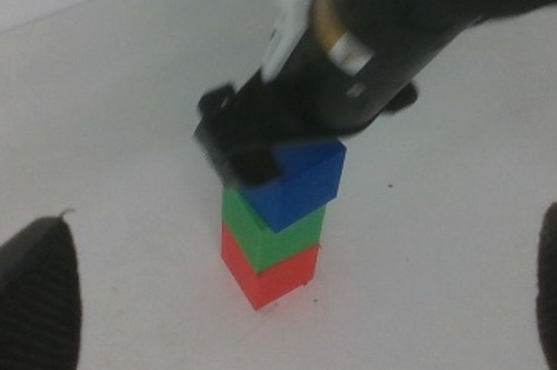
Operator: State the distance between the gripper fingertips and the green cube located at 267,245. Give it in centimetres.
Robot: 36.7 cm
